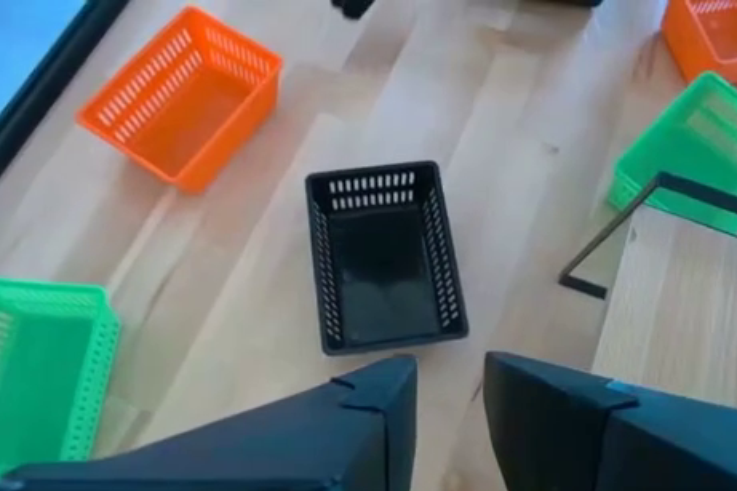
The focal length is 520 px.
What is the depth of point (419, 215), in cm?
49.1
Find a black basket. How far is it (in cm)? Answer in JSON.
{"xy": [387, 279], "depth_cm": 47.3}
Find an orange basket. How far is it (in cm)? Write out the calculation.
Pixel: (181, 106)
Edge pixels: (134, 159), (243, 35)
Size in the image = sqrt((243 - 134)**2 + (159 - 35)**2) = 165 px
True size ~ 15.7 cm
Distance from the camera = focal length * true size / size in the image = 520 * 15.7 / 165 = 49.5 cm
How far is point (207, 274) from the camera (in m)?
0.465
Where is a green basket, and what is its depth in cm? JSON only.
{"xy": [7, 407], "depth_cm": 42.0}
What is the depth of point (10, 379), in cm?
42.7
